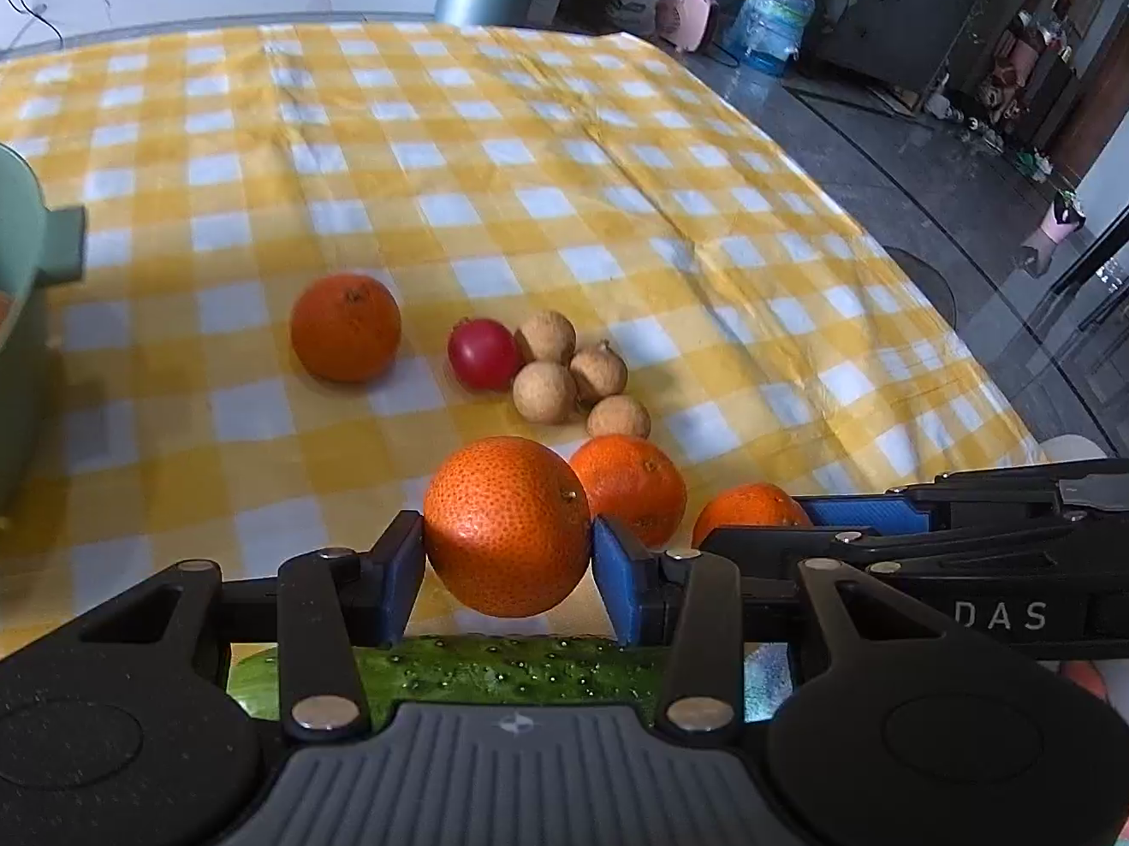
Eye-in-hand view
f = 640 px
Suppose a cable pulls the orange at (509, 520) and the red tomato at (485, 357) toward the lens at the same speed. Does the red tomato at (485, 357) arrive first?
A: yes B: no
B
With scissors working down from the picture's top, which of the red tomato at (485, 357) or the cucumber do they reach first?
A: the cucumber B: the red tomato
B
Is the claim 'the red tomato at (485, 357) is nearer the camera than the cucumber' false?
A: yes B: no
A
